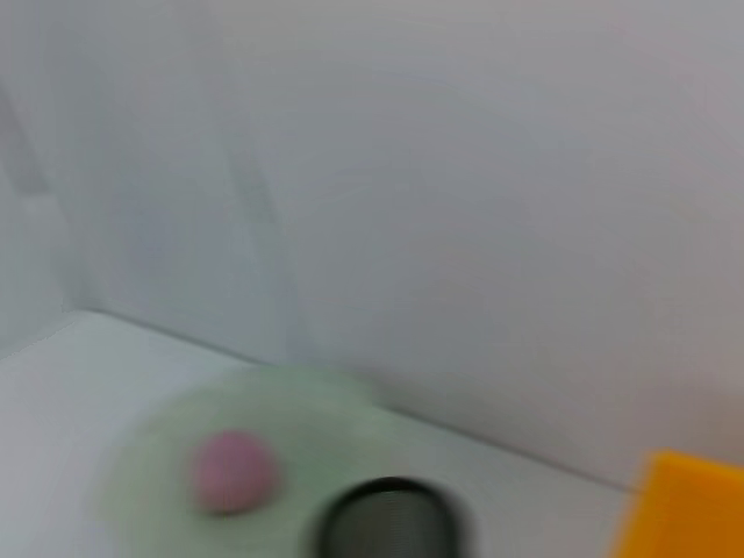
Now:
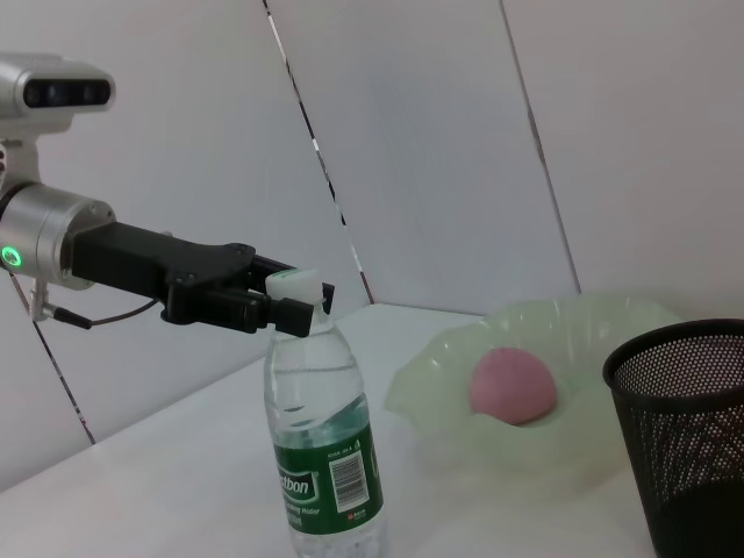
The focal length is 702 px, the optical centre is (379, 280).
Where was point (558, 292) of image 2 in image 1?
[293, 346]
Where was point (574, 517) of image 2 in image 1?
out of view
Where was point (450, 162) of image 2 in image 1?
[190, 199]
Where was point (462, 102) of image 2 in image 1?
[203, 147]
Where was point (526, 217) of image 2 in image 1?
[265, 273]
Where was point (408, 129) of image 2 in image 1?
[146, 154]
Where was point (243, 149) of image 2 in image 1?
out of view
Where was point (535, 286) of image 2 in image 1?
[272, 336]
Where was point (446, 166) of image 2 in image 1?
[187, 202]
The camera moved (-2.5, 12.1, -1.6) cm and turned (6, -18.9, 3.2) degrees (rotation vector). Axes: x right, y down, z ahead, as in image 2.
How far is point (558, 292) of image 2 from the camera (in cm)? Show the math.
Same point in image 1: (293, 346)
Lens distortion: small
With the camera's turn undone = (293, 346) rotated by (-6, 18.9, -3.2) degrees = (534, 422)
Disparity in y = 422 - 292 = 130 px
Pixels from centre = 422 - 280 = 142 px
Depth = (focal length * move down - pixels from centre * move ahead) / disparity = (702 * 12.1 - 142 * (-1.6)) / 130 = (8494.2 - (-227.2)) / 130 = 8721.4 / 130 = 67.1 cm
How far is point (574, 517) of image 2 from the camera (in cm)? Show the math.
Same point in image 1: out of view, so can't triangulate
Depth by eye: about 41.8 cm
